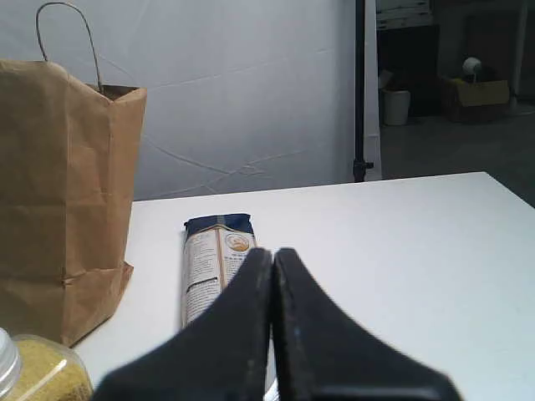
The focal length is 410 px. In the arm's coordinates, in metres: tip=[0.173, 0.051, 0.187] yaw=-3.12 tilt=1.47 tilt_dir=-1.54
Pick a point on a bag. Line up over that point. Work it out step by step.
Bag: at (58, 192)
Going straight down, the gripper lands: below the picture
Error right in the picture ~ -0.197 m
Error up in the picture ~ 0.244 m
Picture right, in the arm's axes = (cos(yaw), sin(yaw)) = (cos(-3.12), sin(-3.12)) = (-1.000, -0.022)
Picture up, in the arm's axes = (-sin(yaw), cos(yaw)) = (0.022, -1.000)
Move = error right * picture right + error up * picture up = -0.197 * (-1.000, -0.022) + 0.244 * (0.022, -1.000) = (0.202, -0.240) m
New position = tip + move = (0.173, 0.051) + (0.202, -0.240) = (0.375, -0.189) m
Distance to move = sqrt(0.202**2 + (-0.240)**2) = 0.314 m
Lined up before the move (within 0.02 m)? 0.314 >= 0.02, so no
